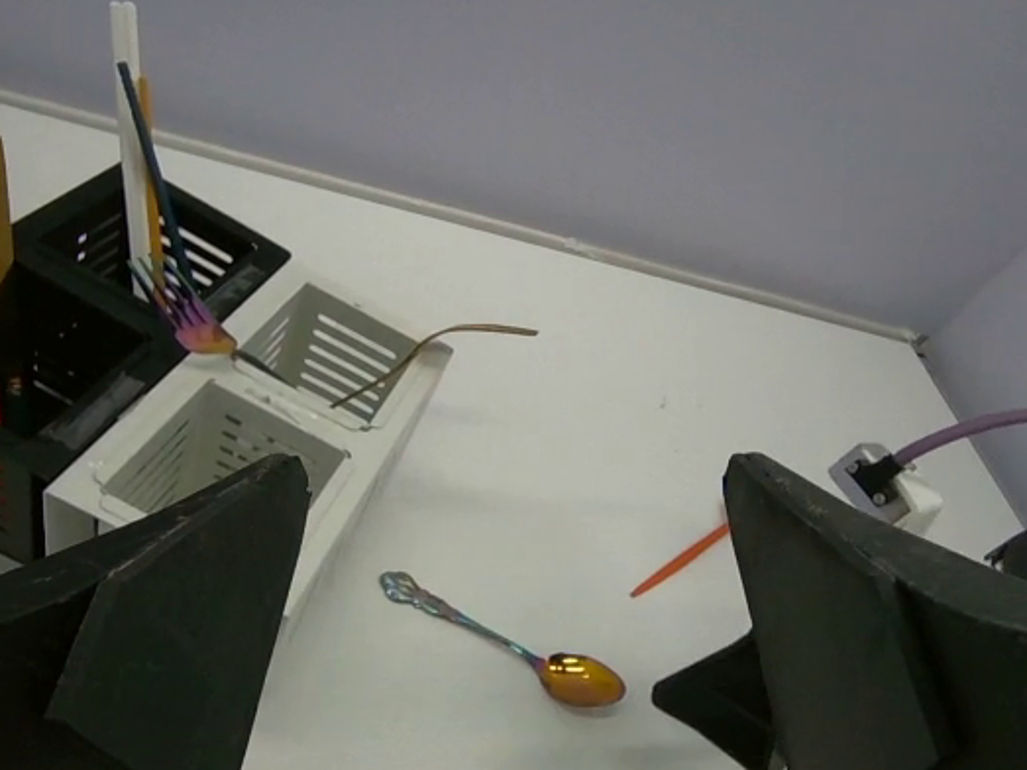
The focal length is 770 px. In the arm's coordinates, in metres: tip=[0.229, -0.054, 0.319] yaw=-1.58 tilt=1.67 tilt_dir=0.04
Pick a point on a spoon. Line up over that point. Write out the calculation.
Spoon: at (576, 680)
Where the gripper would land: below the picture
Offset right in the picture ~ 0.159 m
Offset up in the picture ~ 0.108 m
Picture right, in the arm's axes = (cos(yaw), sin(yaw)) = (cos(-1.58), sin(-1.58)) = (-0.009, -1.000)
Picture up, in the arm's axes = (-sin(yaw), cos(yaw)) = (1.000, -0.009)
Move = offset right * picture right + offset up * picture up = 0.159 * (-0.009, -1.000) + 0.108 * (1.000, -0.009) = (0.107, -0.160) m
Goal = tip + move = (0.229, -0.054) + (0.107, -0.160) = (0.336, -0.214) m
Length of the move = sqrt(0.107**2 + (-0.160)**2) = 0.192 m
Already lined up (within 0.02 m)? 0.192 >= 0.02, so no
